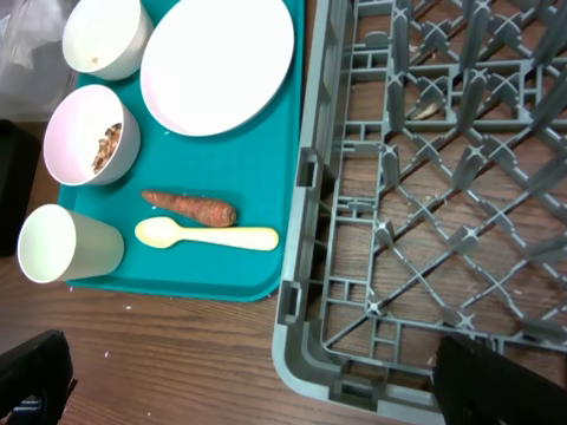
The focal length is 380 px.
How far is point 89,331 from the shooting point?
1.391 ft

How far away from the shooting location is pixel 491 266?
0.32m

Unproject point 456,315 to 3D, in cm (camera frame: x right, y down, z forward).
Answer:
(13.1, 7.8, 30.2)

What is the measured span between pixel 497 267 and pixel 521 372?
0.27 metres

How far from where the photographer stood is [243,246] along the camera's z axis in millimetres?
374

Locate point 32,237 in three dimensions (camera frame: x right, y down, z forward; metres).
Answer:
(-0.253, 0.026, 0.364)

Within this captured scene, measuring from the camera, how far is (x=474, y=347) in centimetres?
8.7

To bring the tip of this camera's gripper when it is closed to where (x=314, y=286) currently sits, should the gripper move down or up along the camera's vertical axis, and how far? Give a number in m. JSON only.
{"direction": "down", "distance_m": 0.031}

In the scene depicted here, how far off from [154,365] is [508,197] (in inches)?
14.47

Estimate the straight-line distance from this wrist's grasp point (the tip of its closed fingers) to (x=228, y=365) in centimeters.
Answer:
30.0

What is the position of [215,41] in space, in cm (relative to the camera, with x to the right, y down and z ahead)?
(-7.9, -19.7, 43.5)

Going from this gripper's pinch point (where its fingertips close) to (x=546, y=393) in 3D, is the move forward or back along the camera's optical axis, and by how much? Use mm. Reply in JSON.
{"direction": "back", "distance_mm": 27}

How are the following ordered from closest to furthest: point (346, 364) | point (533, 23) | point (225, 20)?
point (346, 364) → point (533, 23) → point (225, 20)

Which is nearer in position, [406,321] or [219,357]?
[406,321]

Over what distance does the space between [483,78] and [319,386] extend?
22.3 cm

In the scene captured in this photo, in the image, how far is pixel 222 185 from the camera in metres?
0.40

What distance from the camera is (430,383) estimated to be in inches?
11.70

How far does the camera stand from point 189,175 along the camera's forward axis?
0.42 m

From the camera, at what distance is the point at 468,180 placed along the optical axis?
0.976 feet

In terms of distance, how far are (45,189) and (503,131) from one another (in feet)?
1.72

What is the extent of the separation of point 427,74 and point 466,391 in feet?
1.06

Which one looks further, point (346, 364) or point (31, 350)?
point (346, 364)

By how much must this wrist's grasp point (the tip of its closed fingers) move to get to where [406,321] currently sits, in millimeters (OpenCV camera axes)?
(106, 53, 221)

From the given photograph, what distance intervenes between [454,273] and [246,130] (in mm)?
239

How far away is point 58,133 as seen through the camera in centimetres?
43.6

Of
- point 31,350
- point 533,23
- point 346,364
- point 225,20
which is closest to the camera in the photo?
point 31,350

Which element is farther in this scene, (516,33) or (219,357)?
(219,357)
